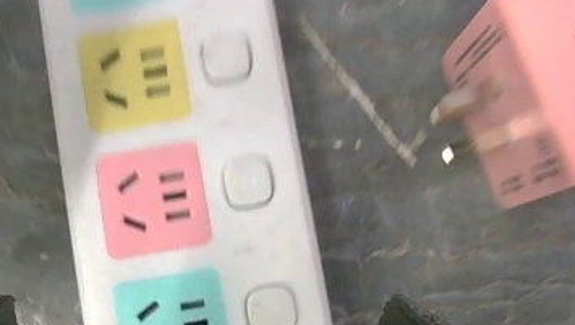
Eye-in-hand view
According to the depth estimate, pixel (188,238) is 9 inches from the camera.
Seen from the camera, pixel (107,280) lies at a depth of 9 inches.
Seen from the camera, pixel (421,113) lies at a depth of 10 inches.
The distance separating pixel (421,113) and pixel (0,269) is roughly 6 inches.
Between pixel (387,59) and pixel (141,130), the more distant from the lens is pixel (387,59).
